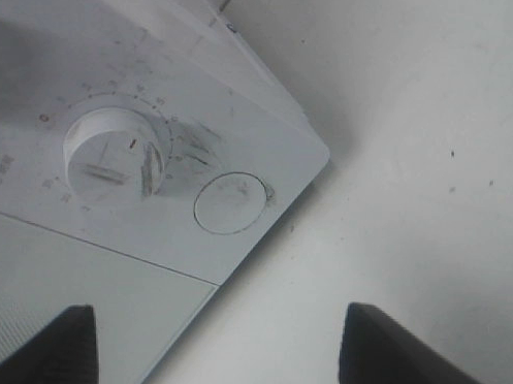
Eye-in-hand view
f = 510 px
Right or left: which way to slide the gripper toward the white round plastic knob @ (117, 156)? Left.
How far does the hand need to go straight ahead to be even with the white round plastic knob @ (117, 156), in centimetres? 8.3cm.
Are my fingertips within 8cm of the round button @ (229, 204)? No.
